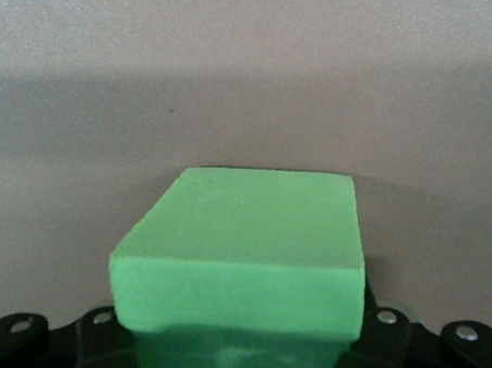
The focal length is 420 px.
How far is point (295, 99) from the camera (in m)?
0.146
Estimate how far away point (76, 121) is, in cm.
15.2
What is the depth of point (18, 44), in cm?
14.7
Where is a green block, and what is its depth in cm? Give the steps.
Location: (241, 249)
Edges: (117, 247), (362, 257)
Size in the image = √((362 - 117)² + (257 - 247)²) = 245 px
True size ≈ 5.9 cm
Depth = focal length × true size / size in the image = 420 × 5.9 / 245 = 10.1 cm
